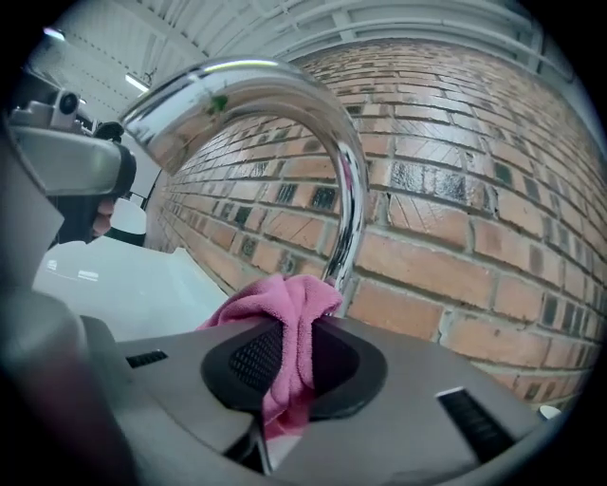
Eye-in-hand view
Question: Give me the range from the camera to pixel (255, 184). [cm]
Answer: It's 31.7 cm away.

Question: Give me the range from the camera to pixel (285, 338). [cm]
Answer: It's 9.1 cm away.

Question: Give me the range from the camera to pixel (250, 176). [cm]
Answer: It's 33.7 cm away.

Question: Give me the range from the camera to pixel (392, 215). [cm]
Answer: It's 17.1 cm away.

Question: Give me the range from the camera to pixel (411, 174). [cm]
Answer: It's 16.9 cm away.

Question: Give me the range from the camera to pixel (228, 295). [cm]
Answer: It's 26.8 cm away.

